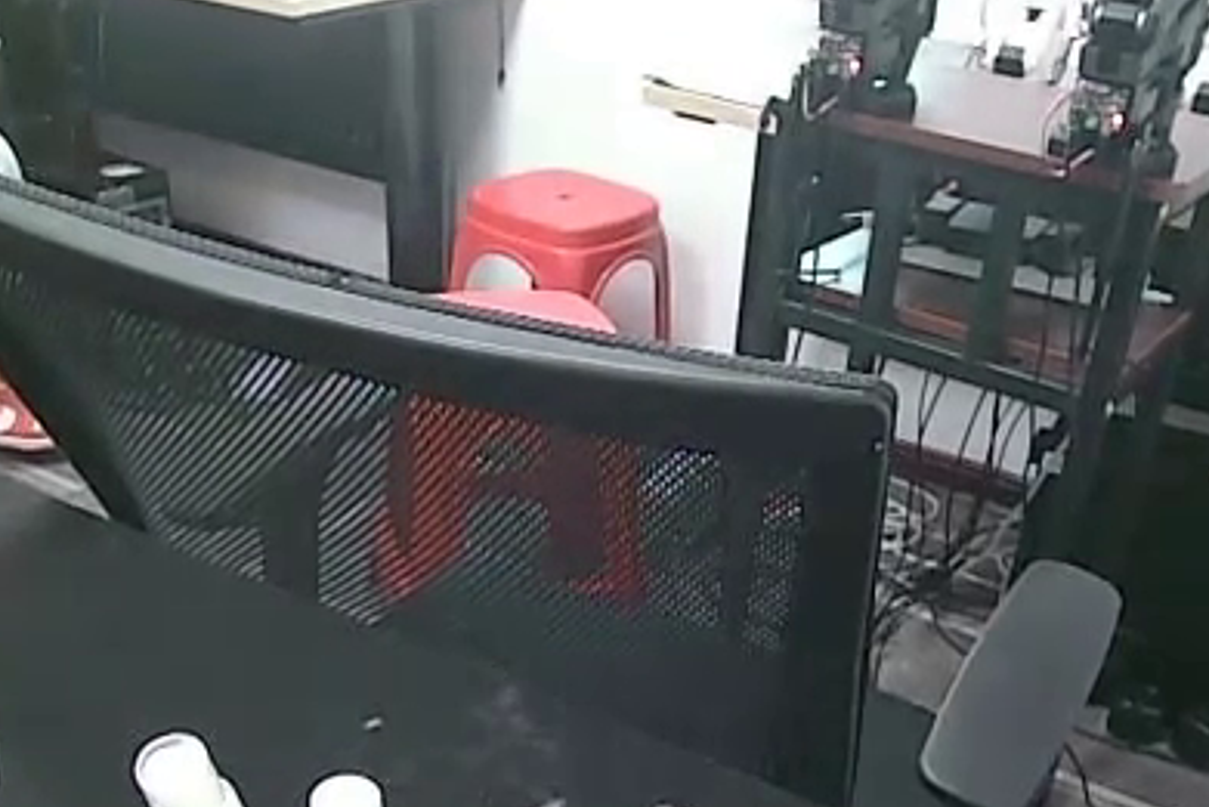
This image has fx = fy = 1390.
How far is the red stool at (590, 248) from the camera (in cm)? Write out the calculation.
Physical span ≈ 29.3 cm
Edge pixels: (461, 217), (668, 267)
Apparent span = √((668 - 461)² + (267 - 217)²) = 213 px
Depth = focal length × physical span / apparent span = 1390 × 29.3 / 213 = 191.2 cm
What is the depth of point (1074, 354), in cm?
111.4
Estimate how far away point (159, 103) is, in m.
2.194
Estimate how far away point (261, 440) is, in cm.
54.3
